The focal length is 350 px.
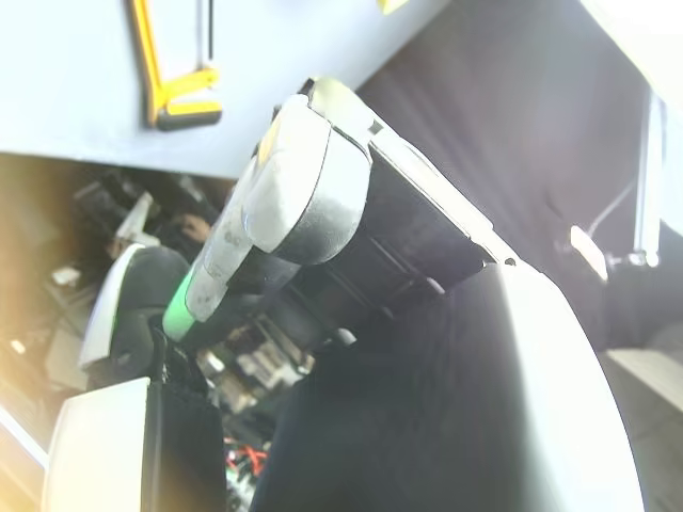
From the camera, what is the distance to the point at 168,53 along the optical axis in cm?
31.9

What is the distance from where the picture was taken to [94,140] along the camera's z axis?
344 millimetres

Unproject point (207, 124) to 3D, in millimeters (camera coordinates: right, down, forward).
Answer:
(-204, -192, 453)

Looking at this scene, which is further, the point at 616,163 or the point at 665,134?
the point at 616,163

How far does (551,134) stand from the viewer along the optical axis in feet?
2.119

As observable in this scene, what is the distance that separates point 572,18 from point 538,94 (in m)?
0.120

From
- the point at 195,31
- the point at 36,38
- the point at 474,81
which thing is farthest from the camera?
the point at 474,81

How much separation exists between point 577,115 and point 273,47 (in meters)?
0.520

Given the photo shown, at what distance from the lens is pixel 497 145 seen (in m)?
0.708

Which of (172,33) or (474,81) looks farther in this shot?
(474,81)

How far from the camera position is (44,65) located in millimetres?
248

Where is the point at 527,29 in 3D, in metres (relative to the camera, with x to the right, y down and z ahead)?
(0.289, -0.433, 0.617)

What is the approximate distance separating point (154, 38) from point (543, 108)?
24.50 inches

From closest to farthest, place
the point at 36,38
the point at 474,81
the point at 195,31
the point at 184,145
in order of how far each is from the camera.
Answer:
the point at 36,38, the point at 195,31, the point at 184,145, the point at 474,81

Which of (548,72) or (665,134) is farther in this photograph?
(548,72)

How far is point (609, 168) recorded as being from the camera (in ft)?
1.983

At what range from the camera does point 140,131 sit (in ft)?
1.251

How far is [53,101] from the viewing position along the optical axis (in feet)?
0.913

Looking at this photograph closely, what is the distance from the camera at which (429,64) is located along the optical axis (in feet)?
2.415

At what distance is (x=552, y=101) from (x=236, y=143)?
55.3cm

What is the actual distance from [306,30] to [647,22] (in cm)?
41.8

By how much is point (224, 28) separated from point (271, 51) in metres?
0.086

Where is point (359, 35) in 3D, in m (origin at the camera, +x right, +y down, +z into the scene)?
(-0.009, -0.356, 0.526)
